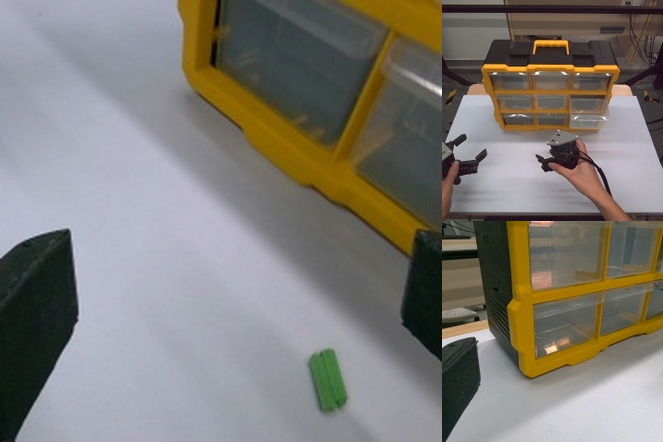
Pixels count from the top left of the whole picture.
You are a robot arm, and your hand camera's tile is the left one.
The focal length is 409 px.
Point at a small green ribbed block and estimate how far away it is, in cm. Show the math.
Location: (326, 381)
Edge pixels: (313, 385), (342, 376)
Size in the image = √((342 − 313)² + (385 − 376)²) = 30 px
Real size ≈ 1.4 cm
Distance = focal length × real size / size in the image = 409 × 1.4 / 30 = 19.1 cm
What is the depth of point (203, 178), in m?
0.26
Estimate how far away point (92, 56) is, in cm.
33.4
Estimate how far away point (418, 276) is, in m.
0.09
